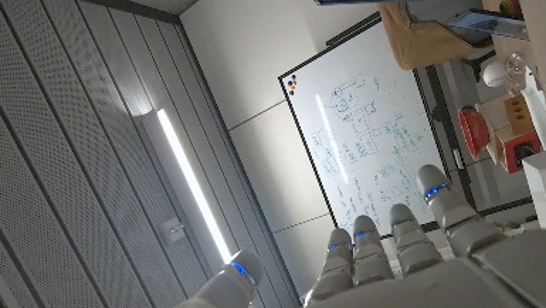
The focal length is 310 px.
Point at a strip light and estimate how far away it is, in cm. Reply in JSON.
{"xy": [160, 114], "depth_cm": 180.6}
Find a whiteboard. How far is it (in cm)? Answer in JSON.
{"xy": [356, 102], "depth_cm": 195.7}
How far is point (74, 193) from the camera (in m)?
1.389
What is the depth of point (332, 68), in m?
1.947
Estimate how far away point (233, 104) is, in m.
2.506
